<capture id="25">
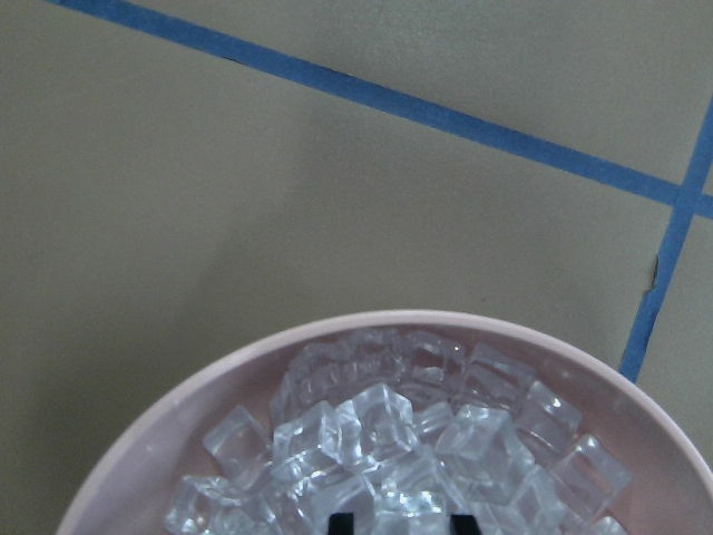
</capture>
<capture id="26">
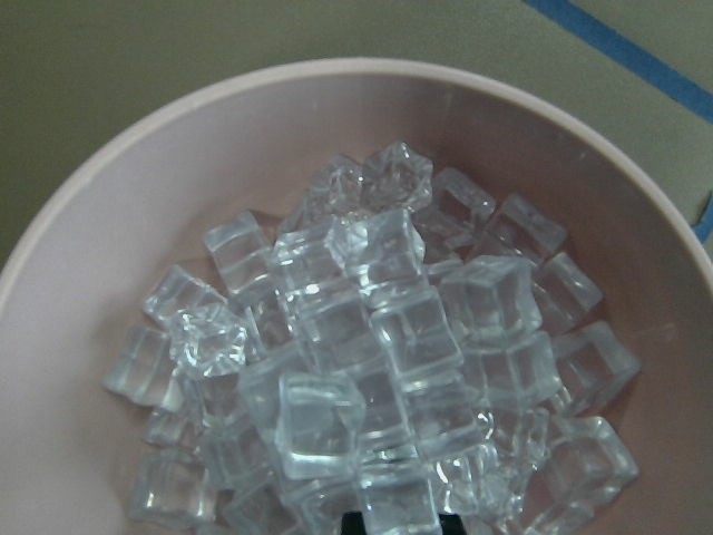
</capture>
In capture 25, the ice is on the left.
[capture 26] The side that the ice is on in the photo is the right.
